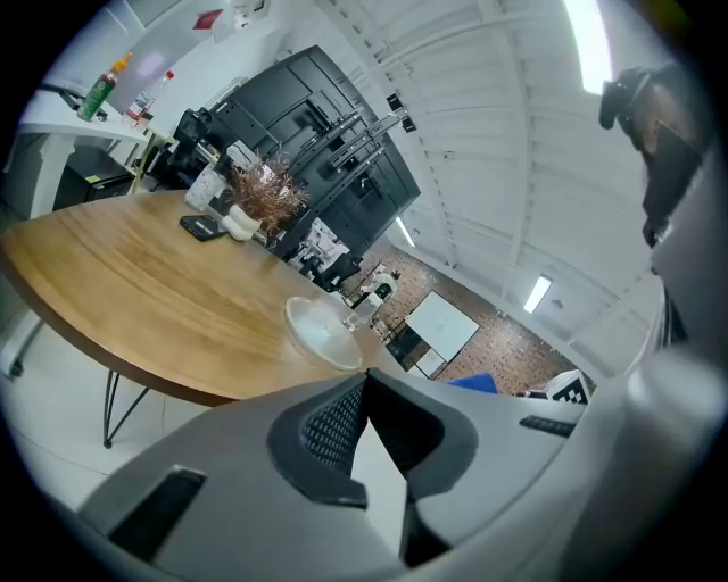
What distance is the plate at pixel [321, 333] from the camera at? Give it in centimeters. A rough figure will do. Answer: about 42 cm
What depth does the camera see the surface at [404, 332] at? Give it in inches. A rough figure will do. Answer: about 144 in
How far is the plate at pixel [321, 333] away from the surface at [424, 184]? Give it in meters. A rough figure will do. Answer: about 3.20 m
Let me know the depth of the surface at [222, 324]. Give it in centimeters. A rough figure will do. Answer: about 20 cm
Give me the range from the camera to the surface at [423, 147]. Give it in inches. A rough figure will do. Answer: about 80 in
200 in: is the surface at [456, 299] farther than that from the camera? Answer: no
